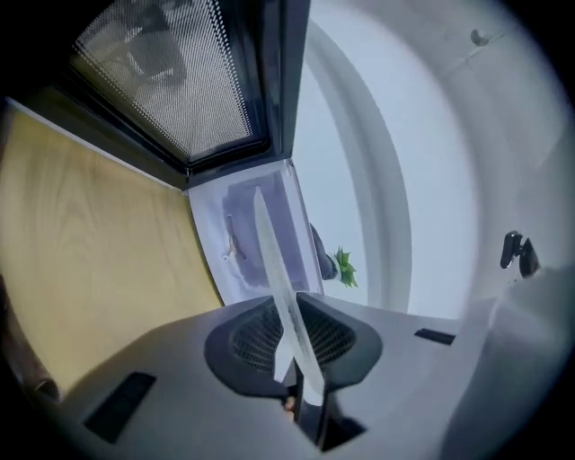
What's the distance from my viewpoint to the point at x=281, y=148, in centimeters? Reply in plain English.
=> The camera sees the point at x=281, y=148 at a depth of 23.4 cm.
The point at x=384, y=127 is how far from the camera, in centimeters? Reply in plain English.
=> The distance from the camera to the point at x=384, y=127 is 48.0 cm.
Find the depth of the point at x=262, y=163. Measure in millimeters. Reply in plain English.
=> The range from the camera to the point at x=262, y=163 is 252 mm.
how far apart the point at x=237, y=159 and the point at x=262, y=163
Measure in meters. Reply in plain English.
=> The distance of the point at x=237, y=159 from the point at x=262, y=163 is about 0.050 m.
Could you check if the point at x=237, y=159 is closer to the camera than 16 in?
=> Yes.
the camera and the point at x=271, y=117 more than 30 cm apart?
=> No.
